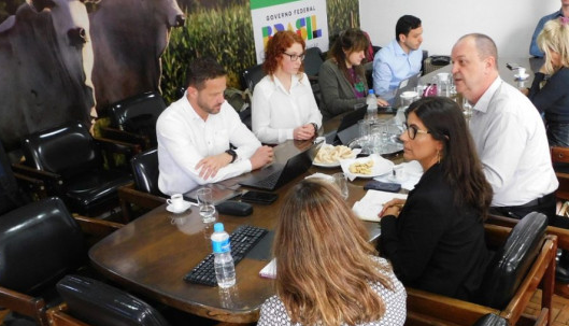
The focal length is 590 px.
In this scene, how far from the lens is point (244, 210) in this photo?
2.50 metres

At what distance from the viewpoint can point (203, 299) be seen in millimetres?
1942

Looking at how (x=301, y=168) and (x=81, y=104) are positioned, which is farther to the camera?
(x=81, y=104)

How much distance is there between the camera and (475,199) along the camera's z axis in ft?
6.63

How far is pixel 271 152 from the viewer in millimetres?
3131

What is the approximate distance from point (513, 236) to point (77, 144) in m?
3.13

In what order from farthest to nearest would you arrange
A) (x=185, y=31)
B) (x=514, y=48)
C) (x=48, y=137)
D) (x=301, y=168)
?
(x=514, y=48) > (x=185, y=31) > (x=48, y=137) > (x=301, y=168)

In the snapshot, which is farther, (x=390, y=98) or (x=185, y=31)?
(x=185, y=31)

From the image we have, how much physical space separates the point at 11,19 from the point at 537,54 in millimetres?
4586

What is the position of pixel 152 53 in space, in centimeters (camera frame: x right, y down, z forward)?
(-111, -93, 509)

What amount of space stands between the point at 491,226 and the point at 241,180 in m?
1.22

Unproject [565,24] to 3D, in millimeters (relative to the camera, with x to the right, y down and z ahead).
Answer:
(1637, -811, 3334)

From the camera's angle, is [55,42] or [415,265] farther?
[55,42]

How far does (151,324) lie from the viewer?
5.87ft

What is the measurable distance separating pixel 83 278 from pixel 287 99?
2163mm

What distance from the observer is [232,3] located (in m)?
5.70

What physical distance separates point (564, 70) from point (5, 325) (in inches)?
126

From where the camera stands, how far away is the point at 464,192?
2.01m

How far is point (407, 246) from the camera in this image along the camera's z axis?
2.05m

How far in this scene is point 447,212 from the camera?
1.97 m

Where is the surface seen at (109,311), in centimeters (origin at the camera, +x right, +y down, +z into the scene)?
(-54, 46, 184)

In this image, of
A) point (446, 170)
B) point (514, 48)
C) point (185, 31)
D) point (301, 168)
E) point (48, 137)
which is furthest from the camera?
point (514, 48)

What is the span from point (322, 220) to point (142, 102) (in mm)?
3442
